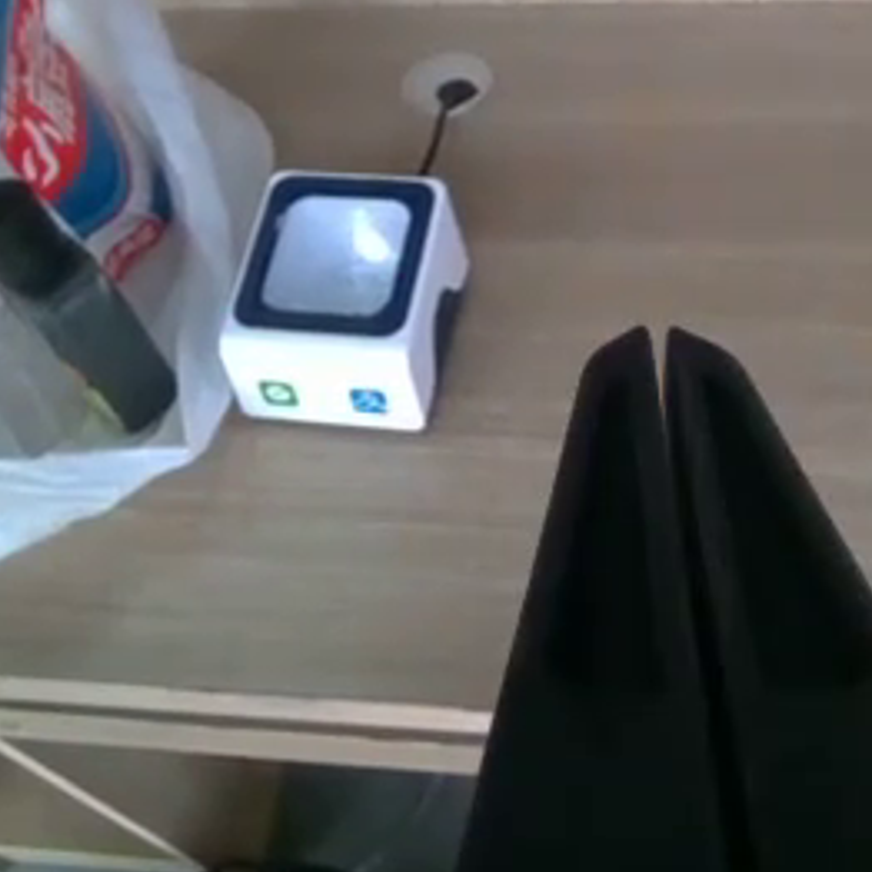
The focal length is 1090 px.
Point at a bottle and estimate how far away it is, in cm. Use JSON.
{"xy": [58, 291], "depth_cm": 47.3}
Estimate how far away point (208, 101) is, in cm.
61.9
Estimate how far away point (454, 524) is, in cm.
50.5
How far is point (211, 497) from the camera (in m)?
0.519
